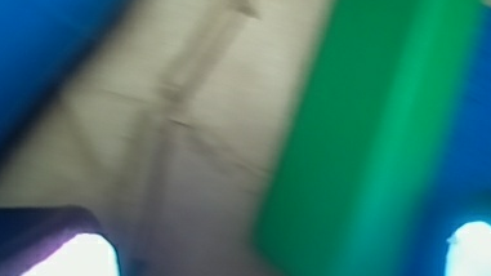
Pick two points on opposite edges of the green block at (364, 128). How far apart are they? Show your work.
Actual size: about 3.0 cm
Edges: (299, 106), (439, 153)
Apparent size = sqrt((439 - 299)^2 + (153 - 106)^2) = 148 px
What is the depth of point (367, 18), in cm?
8.7
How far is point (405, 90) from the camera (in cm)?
7.6
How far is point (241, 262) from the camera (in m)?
0.10
